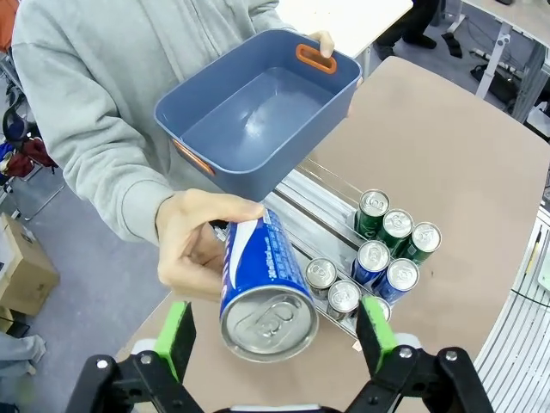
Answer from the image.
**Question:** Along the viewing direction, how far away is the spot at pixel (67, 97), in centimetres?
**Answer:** 35 cm.

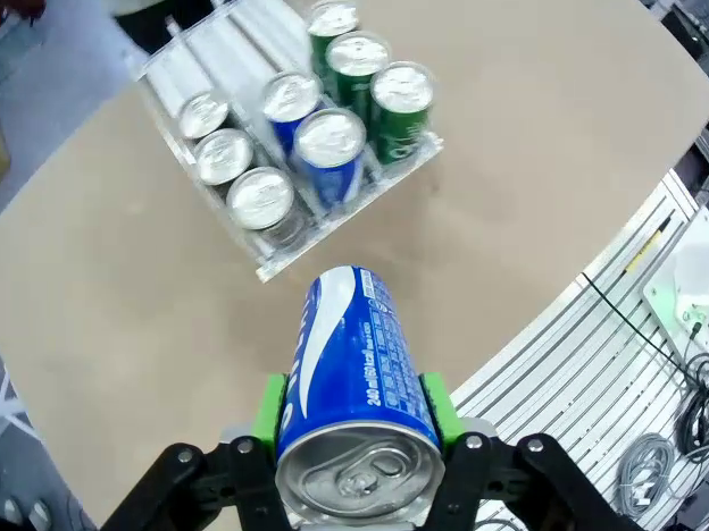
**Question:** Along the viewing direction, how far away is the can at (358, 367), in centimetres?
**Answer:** 12 cm.

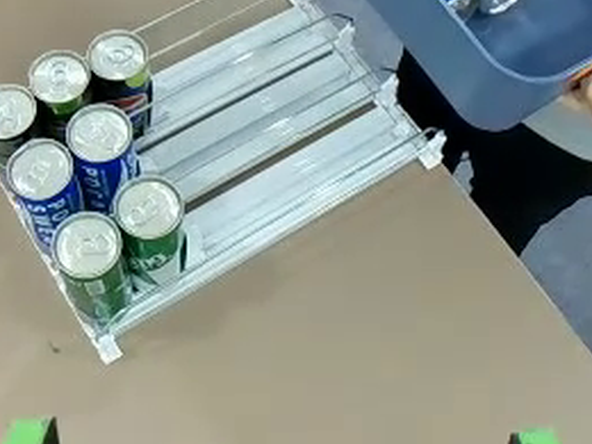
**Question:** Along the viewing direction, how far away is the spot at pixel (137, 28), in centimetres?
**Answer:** 83 cm.

